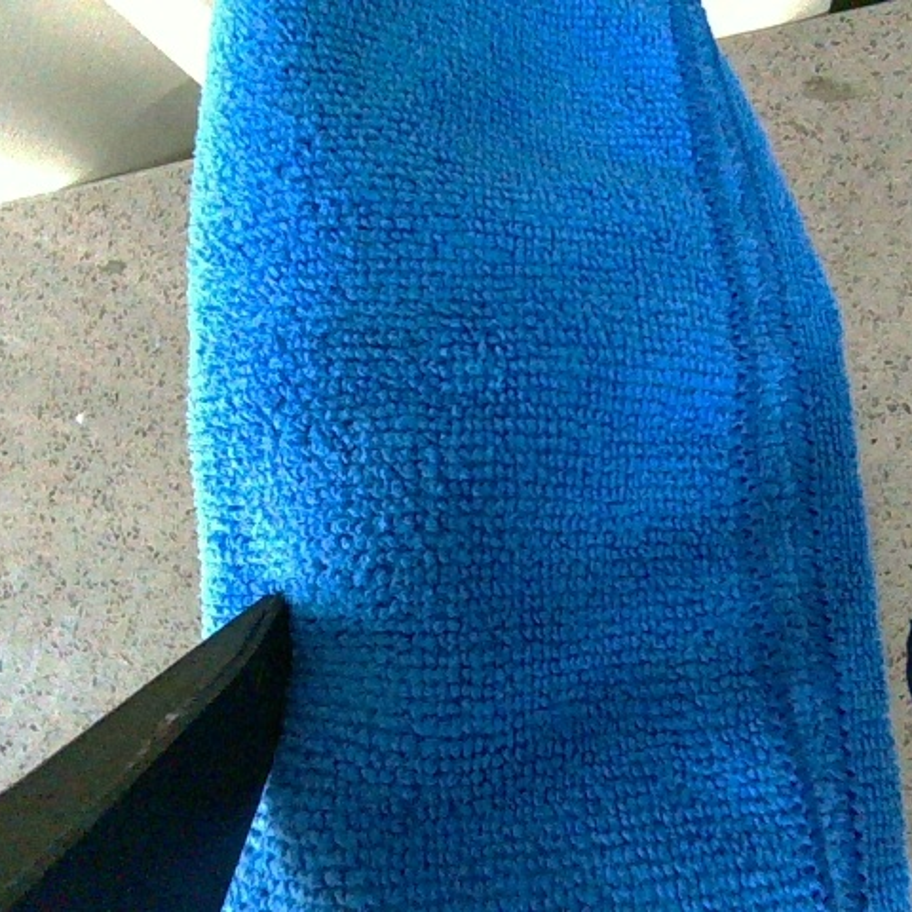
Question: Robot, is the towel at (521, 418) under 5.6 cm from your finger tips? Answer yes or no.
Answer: yes

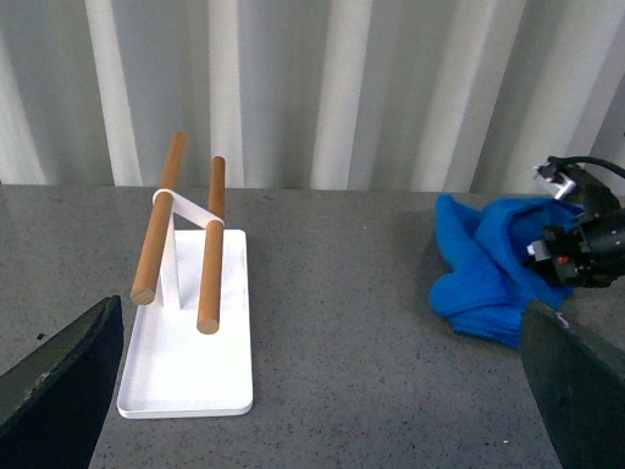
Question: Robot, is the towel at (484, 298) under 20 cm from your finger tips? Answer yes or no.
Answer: no

